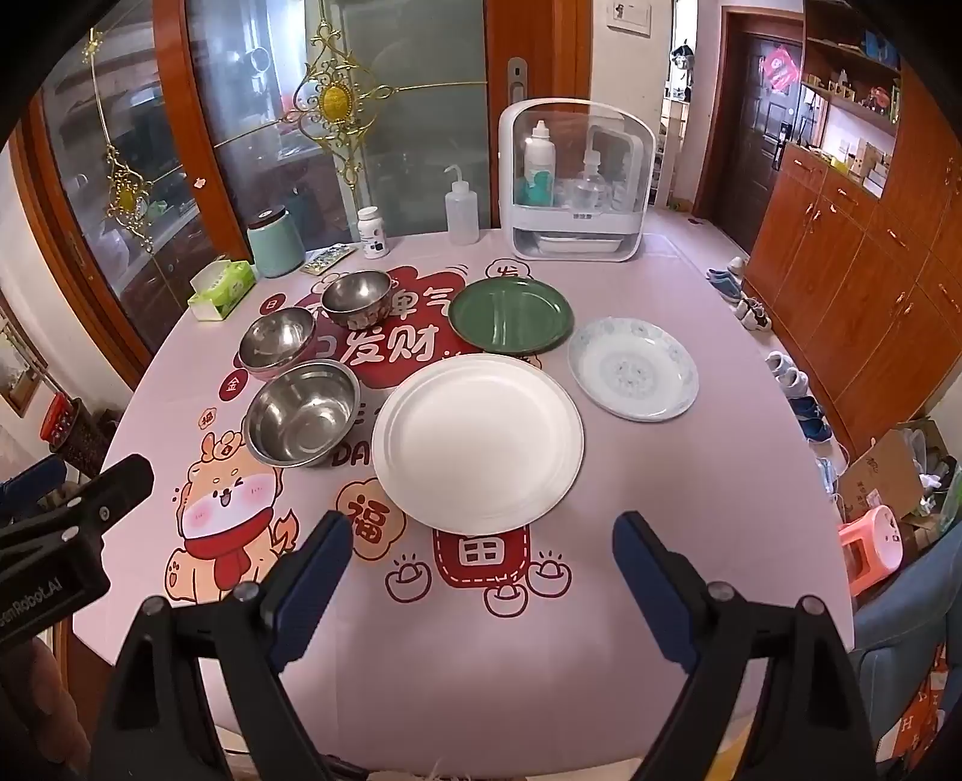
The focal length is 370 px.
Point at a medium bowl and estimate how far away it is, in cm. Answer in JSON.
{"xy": [278, 343], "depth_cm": 46.4}
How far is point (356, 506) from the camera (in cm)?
36.4
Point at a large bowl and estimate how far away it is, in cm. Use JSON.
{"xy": [302, 413], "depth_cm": 43.1}
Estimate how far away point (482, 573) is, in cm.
32.1
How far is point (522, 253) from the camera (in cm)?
61.8
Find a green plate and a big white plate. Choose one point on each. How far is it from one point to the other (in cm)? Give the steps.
Green plate: at (510, 314), depth ≈ 52.7 cm
Big white plate: at (478, 442), depth ≈ 40.7 cm
Gap in the image plane ≈ 18.3 cm
Depth gap = 52.7 − 40.7 = 12.0 cm
Distance = √(gap in the image plane² + depth gap²) = √(18.3² + 12.0²) = 21.9 cm
